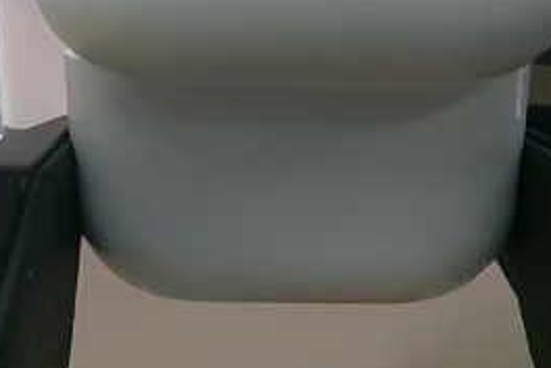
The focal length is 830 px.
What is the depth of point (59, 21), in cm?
7.8
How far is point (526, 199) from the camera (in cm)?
9.0
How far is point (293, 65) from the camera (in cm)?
7.6
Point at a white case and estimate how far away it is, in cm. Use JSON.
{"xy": [305, 74], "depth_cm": 7.7}
